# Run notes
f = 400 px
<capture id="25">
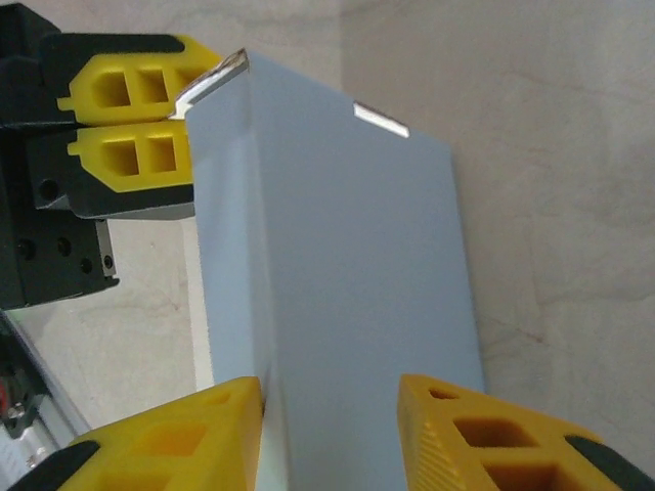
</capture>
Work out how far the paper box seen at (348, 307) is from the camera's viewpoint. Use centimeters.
Approx. 12.0 centimeters.
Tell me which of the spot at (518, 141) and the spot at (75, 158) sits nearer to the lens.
The spot at (75, 158).
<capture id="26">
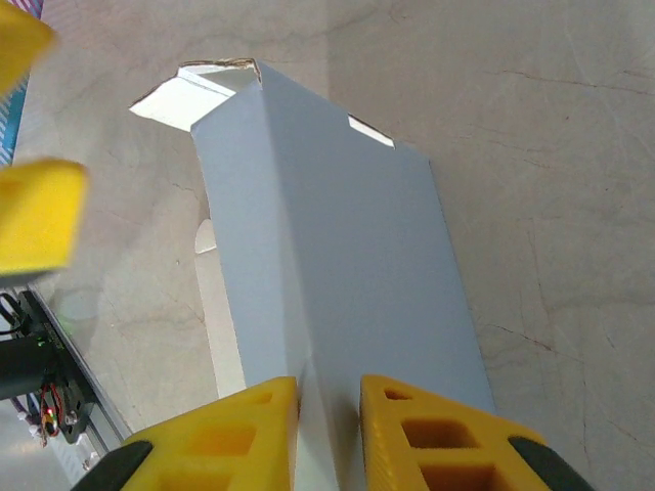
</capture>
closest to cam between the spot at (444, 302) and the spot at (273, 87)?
The spot at (273, 87).
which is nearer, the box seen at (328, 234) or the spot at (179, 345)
The box seen at (328, 234).
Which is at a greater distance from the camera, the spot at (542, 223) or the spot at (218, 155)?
The spot at (542, 223).
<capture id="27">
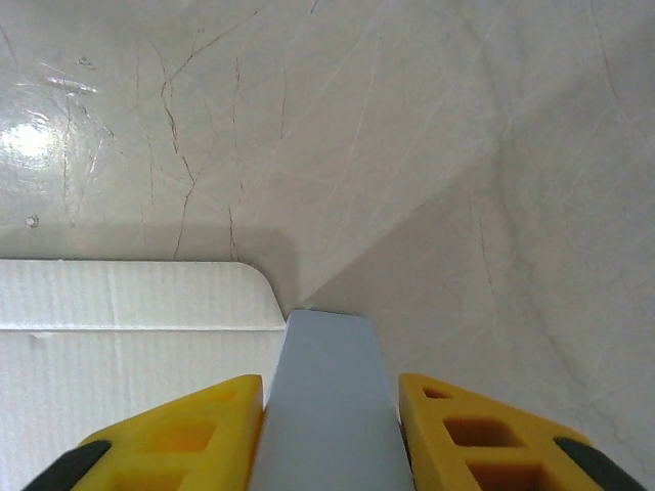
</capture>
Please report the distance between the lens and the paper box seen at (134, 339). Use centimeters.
Approx. 15.6 centimeters.
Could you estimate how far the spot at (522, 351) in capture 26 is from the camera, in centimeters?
Approx. 18.3 centimeters.
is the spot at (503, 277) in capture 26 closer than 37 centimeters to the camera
Yes.
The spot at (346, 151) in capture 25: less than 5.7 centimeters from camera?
No.
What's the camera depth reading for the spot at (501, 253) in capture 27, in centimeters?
Approx. 16.1 centimeters.
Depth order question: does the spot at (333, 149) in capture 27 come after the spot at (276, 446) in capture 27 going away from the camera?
Yes.
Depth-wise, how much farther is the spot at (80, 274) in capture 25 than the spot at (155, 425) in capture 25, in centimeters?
Approx. 6.8 centimeters.
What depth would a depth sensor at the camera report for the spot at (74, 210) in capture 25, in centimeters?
Approx. 11.7 centimeters.
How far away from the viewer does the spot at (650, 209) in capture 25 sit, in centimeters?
Approx. 16.7 centimeters.
